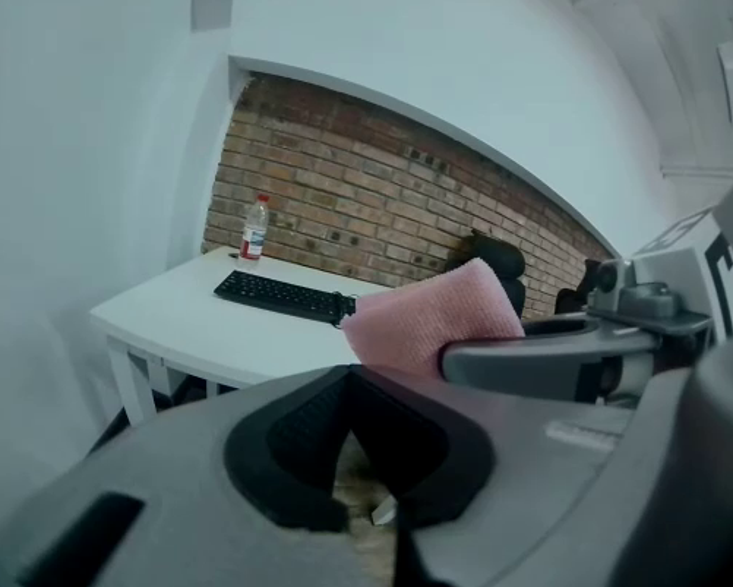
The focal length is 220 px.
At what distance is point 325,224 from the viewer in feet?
2.63

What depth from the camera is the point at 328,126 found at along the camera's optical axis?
2.209ft

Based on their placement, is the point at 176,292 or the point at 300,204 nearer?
the point at 176,292

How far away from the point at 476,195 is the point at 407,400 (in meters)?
1.07

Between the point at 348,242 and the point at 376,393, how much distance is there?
79.4cm

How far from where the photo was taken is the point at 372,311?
136 millimetres

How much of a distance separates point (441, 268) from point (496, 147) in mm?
560

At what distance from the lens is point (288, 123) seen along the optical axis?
2.089 ft

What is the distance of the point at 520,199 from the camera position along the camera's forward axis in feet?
3.16

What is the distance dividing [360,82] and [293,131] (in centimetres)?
30.0

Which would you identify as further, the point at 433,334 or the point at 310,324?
the point at 310,324

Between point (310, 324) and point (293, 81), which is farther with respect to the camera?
point (293, 81)

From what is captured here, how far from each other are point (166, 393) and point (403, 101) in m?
1.47

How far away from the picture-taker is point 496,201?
36.83 inches

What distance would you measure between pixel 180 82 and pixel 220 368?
81.4cm

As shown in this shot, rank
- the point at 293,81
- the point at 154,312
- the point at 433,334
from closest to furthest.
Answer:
the point at 433,334
the point at 154,312
the point at 293,81

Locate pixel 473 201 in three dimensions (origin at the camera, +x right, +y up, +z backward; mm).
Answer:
(493, 403, -907)

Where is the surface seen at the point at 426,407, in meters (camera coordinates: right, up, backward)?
(0.022, -0.041, -0.076)

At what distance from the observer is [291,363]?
32.5 centimetres

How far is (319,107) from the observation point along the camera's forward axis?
0.64 meters

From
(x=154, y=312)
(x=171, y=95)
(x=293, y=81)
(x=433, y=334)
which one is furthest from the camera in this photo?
(x=293, y=81)

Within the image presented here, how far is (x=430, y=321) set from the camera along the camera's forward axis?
0.12 meters

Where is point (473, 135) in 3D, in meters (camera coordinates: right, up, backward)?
(0.414, 0.569, -0.662)
